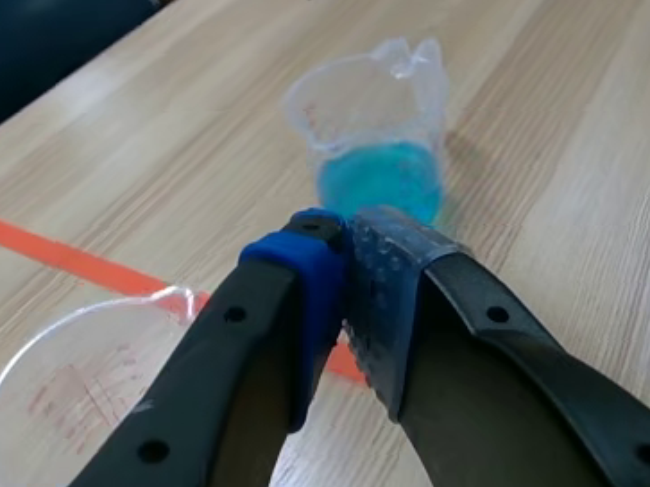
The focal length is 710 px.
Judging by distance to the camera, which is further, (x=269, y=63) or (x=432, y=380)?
(x=269, y=63)

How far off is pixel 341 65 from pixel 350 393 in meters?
0.197

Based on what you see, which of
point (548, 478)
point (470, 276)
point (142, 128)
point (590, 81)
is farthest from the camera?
point (142, 128)

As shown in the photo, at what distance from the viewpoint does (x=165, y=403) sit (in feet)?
0.207

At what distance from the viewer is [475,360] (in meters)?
0.076

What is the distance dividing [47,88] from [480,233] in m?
0.525

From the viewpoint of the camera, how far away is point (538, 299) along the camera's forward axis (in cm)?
37.3

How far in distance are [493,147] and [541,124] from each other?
0.040m

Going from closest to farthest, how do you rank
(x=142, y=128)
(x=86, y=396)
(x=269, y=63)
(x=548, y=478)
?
(x=548, y=478) < (x=86, y=396) < (x=142, y=128) < (x=269, y=63)

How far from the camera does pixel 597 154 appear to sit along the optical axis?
452mm

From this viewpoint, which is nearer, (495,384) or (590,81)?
(495,384)

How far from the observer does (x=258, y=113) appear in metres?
0.563

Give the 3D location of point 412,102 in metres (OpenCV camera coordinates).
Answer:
(0.054, -0.087, 0.437)

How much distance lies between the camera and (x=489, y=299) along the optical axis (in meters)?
0.081

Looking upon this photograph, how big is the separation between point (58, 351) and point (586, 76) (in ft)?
1.364

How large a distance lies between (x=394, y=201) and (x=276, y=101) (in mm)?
207

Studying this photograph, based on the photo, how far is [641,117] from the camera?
1.551 ft

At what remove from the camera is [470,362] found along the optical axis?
77 millimetres

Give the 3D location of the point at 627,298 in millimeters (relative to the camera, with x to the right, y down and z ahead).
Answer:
(153, 27, 364)

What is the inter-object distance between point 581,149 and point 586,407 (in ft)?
1.399

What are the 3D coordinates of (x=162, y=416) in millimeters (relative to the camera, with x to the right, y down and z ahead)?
(-14, 15, 61)

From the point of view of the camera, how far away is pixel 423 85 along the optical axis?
1.381 feet
